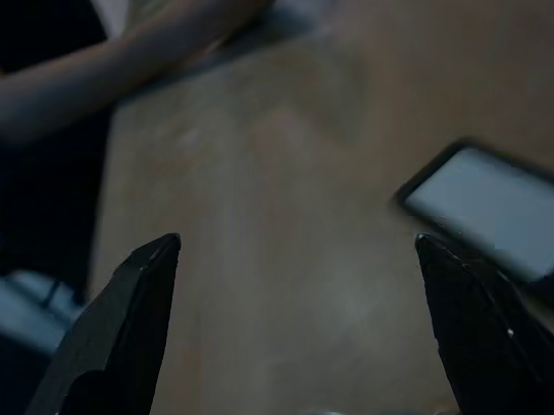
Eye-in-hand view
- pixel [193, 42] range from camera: 38 centimetres
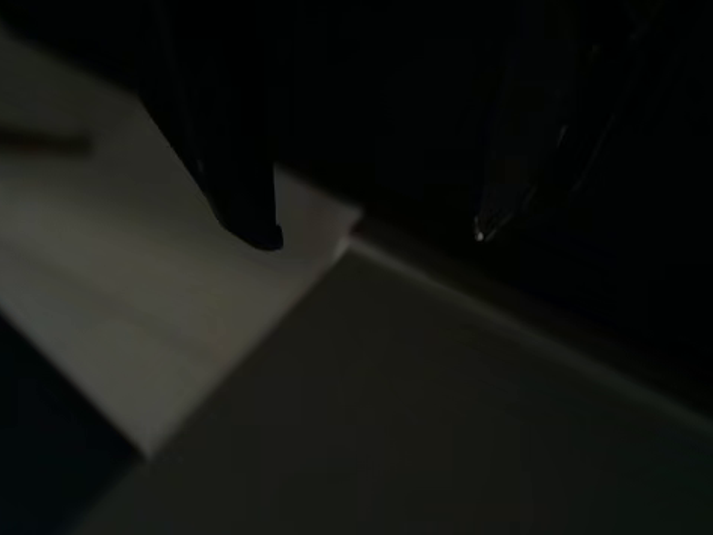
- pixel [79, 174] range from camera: 82 centimetres
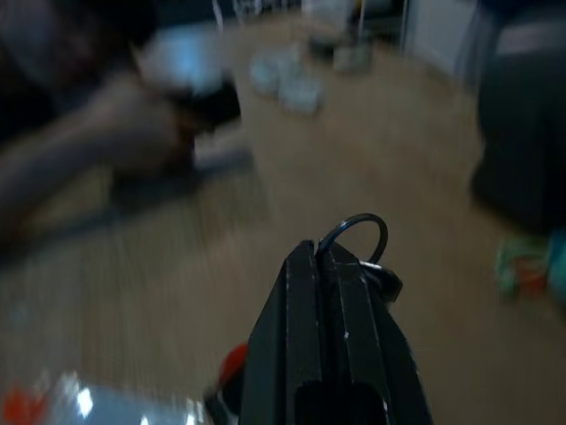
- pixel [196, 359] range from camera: 28 centimetres
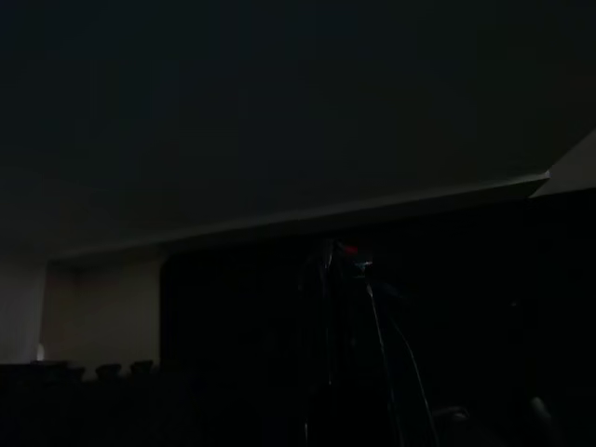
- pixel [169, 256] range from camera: 82 centimetres
